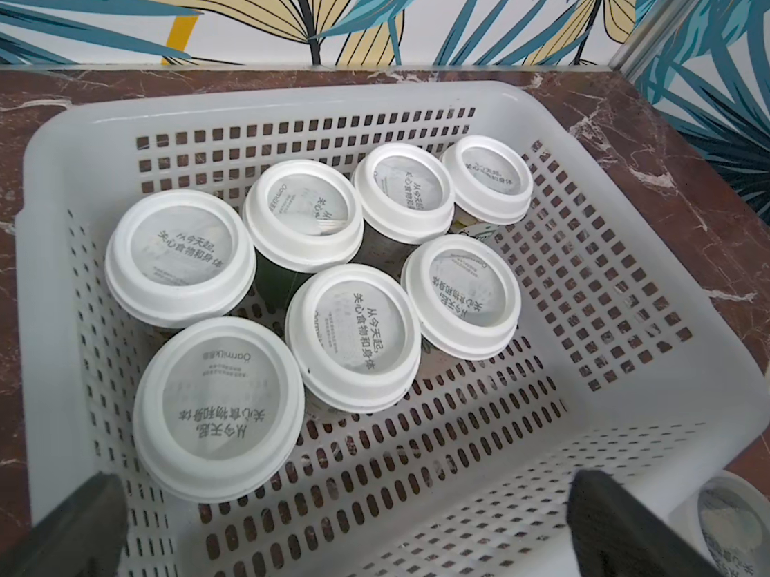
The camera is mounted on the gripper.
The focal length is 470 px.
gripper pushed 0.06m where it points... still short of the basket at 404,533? yes
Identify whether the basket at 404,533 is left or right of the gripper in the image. right
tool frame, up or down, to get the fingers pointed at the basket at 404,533 down
